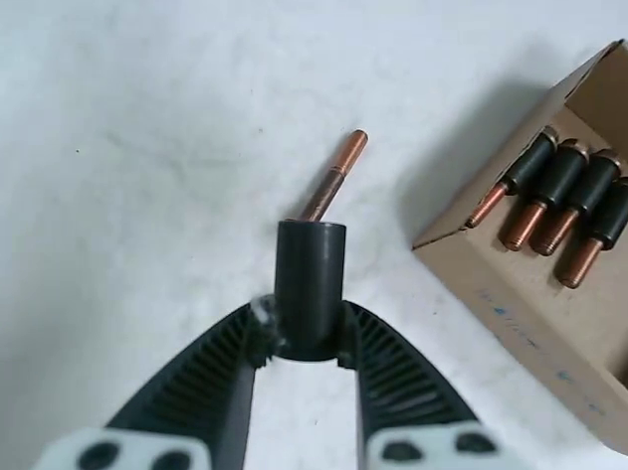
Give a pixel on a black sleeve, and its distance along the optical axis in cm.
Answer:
(310,281), 12.1 cm

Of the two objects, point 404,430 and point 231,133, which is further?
point 231,133

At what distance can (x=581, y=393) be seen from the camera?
203 millimetres

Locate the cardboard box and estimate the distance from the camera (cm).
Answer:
(523, 297), 18.2 cm

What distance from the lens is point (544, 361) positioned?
20.5 cm

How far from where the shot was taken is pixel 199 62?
0.234 metres

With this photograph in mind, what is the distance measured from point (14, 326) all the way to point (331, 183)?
0.155 m

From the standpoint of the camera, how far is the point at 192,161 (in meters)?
0.223

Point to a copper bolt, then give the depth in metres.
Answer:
(334, 176), 0.223 metres

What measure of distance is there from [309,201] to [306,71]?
0.072m

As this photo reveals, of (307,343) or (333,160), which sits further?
(333,160)

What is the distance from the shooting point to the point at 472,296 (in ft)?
0.697

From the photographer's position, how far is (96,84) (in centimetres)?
22.4

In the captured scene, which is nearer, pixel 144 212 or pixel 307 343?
pixel 307 343

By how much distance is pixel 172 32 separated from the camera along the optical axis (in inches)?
9.25

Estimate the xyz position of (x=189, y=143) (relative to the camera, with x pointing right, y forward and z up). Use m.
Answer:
(-0.062, 0.225, 0.045)

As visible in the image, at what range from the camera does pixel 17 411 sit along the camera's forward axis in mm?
191

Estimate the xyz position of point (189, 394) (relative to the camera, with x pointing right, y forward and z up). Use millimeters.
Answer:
(-25, 91, -32)

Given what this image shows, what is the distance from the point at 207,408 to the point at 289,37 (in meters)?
0.209

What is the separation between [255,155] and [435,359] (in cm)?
13.6
